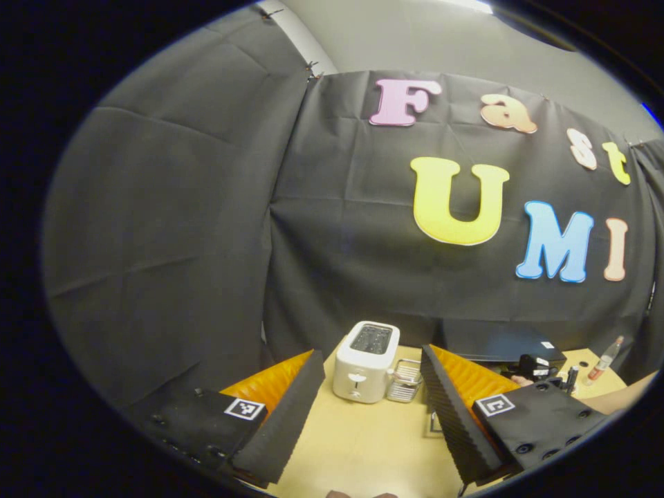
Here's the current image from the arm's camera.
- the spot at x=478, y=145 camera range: 588 mm.
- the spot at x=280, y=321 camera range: 859 mm.
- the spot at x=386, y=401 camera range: 427 mm.
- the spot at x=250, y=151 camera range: 643 mm.
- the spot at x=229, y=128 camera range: 545 mm.
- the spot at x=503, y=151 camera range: 550 mm.
